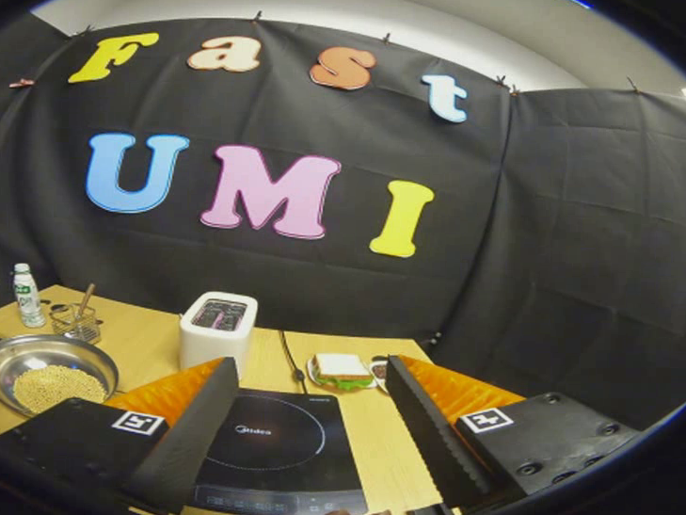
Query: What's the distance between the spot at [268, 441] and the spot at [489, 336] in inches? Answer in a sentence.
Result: The distance is about 33.6in.
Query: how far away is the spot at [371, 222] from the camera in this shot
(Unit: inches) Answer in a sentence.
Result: Its depth is about 33.1in.
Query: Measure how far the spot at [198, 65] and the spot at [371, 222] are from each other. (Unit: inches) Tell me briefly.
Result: Roughly 32.4in.
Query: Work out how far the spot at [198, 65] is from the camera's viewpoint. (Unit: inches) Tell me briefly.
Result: 23.3in from the camera.
